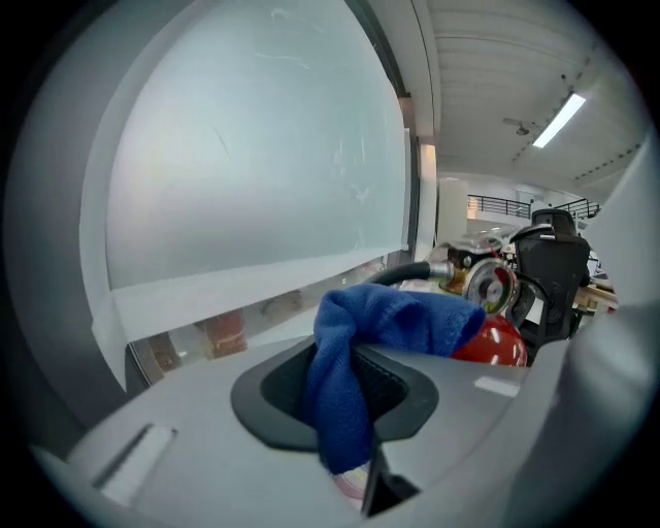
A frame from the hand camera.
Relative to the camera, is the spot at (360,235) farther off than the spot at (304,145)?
Yep.

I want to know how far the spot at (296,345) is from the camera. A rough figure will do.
Around 9 centimetres.

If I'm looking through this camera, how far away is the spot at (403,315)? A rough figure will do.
9 centimetres or so.

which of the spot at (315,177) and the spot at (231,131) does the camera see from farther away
The farther one is the spot at (315,177).

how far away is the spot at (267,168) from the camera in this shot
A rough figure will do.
That's 17 centimetres.

